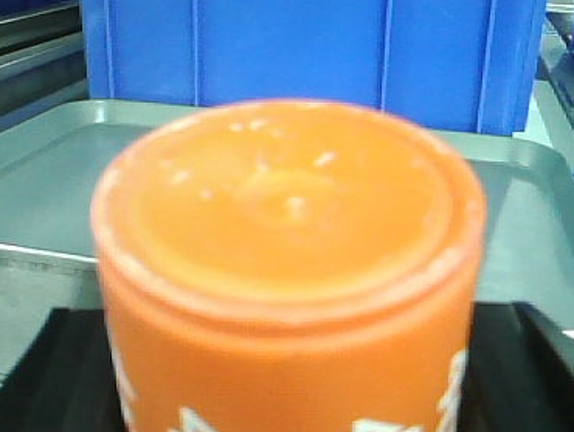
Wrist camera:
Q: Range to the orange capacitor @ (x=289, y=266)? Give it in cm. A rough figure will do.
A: 8 centimeters
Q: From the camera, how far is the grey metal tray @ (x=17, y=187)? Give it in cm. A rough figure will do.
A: 46 centimeters
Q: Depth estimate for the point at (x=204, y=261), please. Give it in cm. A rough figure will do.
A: 8 centimeters
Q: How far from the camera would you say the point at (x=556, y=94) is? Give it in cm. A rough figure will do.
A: 64 centimeters
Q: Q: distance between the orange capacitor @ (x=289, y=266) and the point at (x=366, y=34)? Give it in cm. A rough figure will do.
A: 47 centimeters
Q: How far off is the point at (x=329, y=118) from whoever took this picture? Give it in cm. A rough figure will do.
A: 11 centimeters
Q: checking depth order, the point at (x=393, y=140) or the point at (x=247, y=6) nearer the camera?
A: the point at (x=393, y=140)
